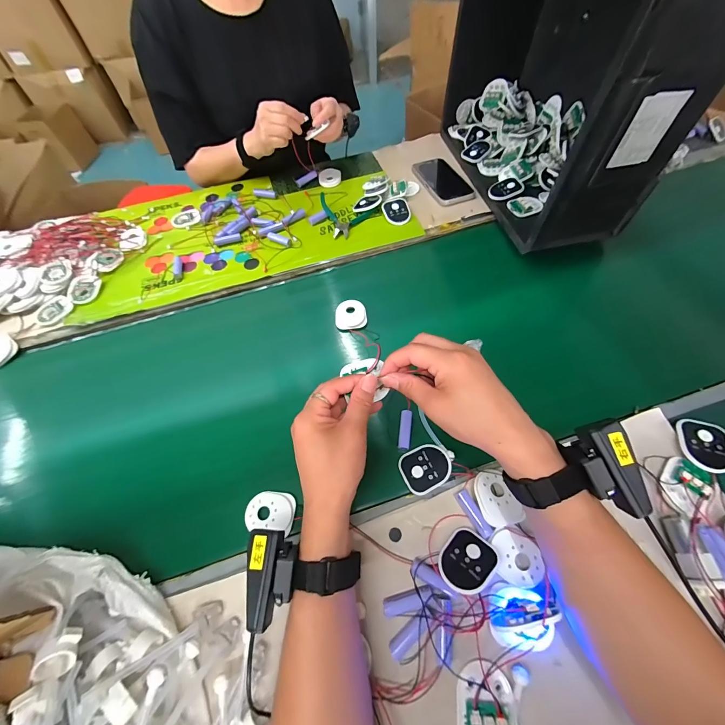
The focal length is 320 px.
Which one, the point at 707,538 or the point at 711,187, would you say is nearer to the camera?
the point at 707,538

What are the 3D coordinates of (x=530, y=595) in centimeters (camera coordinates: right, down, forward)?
(16.2, 22.5, 31.0)

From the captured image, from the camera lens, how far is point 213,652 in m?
0.30

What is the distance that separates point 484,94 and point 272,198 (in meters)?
0.53

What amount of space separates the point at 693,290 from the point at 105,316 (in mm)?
1416

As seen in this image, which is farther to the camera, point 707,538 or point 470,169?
point 470,169

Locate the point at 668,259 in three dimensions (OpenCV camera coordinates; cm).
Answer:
(89.4, -30.3, 93.8)

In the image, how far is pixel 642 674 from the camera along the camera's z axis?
23.2cm

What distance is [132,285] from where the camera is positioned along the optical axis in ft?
1.92

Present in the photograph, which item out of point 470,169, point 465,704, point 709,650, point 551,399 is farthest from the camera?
point 551,399

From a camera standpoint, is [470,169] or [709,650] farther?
[470,169]

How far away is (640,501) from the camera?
0.24 meters

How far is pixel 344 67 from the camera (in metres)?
0.79

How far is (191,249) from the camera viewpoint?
2.040ft

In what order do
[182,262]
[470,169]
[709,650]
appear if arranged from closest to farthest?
[709,650]
[182,262]
[470,169]

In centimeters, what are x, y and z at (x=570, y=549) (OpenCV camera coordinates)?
(16.3, 14.7, 25.2)

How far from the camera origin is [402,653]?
11.67 inches

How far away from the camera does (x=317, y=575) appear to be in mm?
257

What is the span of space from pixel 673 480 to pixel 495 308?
1.752 feet

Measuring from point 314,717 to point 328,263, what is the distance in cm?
56.5

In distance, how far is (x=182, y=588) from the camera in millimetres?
347

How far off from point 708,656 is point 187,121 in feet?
3.52

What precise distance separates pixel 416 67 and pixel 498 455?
2191mm
